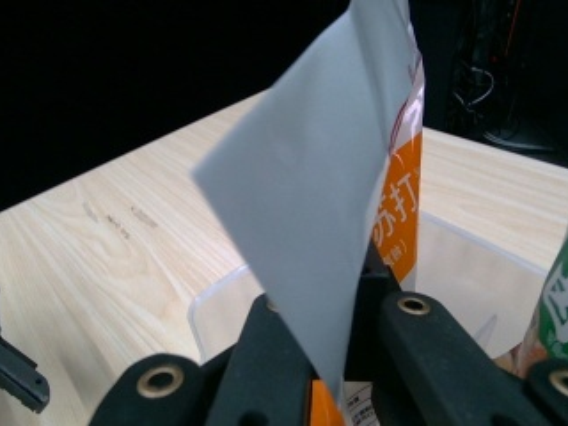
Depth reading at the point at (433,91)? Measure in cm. About 130 centimetres
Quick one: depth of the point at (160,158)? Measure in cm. About 47 centimetres
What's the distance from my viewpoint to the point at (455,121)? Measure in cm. About 157 centimetres
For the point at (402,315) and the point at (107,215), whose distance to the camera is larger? The point at (107,215)
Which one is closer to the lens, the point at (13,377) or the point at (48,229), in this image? The point at (13,377)
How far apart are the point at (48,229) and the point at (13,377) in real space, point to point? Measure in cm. About 23 centimetres
